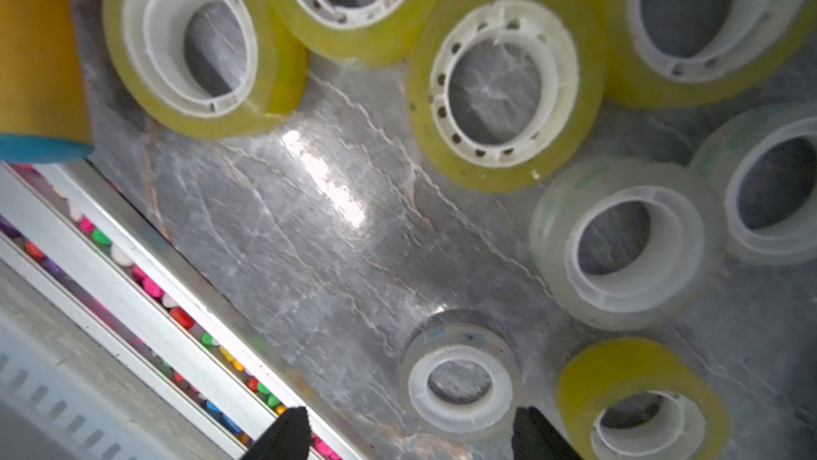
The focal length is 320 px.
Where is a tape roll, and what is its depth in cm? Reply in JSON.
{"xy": [523, 10], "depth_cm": 7.4}
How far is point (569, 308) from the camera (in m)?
0.096
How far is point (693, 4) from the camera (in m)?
0.083
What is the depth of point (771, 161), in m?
0.095
